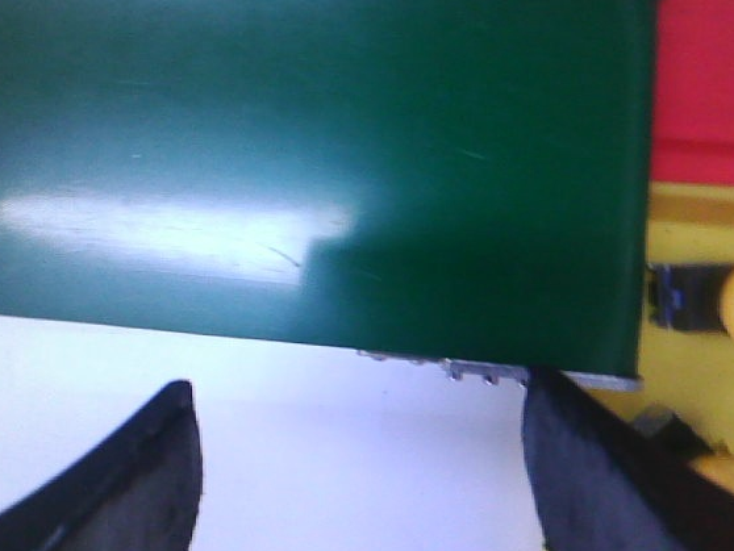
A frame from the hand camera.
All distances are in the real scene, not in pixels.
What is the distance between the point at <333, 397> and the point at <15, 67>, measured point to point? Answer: Around 20.3 centimetres
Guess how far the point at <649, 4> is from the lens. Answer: Around 25.3 centimetres
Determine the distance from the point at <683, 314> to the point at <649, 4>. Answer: Around 13.1 centimetres
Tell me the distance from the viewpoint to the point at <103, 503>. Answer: Around 7.6 centimetres
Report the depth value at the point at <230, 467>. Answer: Around 32.9 centimetres
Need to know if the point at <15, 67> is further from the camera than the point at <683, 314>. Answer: Nope
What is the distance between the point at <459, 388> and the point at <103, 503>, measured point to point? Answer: Around 26.6 centimetres
